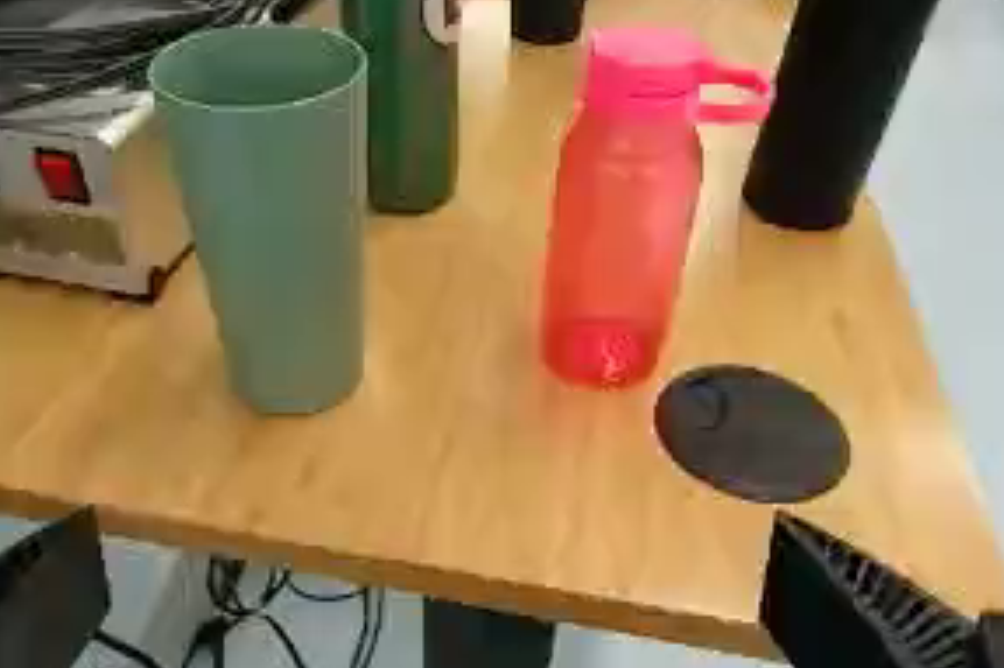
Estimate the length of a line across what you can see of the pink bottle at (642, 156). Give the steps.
Physical size ≈ 16.7 cm
Opposite edges: (551, 364), (693, 41)
Size in the image = √((693 − 551)² + (364 − 41)²) = 353 px
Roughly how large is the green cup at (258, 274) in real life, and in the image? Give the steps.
Physical size ≈ 17.9 cm
Opposite edges: (258, 26), (258, 410)
Size in the image = 410 − 26 = 384 px
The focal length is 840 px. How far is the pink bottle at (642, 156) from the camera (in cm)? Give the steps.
Depth = focal length × physical size ÷ size in the image = 840 × 16.7 ÷ 353 = 39.7 cm
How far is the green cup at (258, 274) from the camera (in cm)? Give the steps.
Depth = focal length × physical size ÷ size in the image = 840 × 17.9 ÷ 384 = 39.2 cm
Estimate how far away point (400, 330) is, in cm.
46.9
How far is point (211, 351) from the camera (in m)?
0.455
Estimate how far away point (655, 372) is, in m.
0.436
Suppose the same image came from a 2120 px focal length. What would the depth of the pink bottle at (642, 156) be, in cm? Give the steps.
Depth = focal length × physical size ÷ size in the image = 2120 × 16.7 ÷ 353 = 100.3 cm
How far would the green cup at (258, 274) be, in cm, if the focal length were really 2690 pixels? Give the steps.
Depth = focal length × physical size ÷ size in the image = 2690 × 17.9 ÷ 384 = 125.4 cm
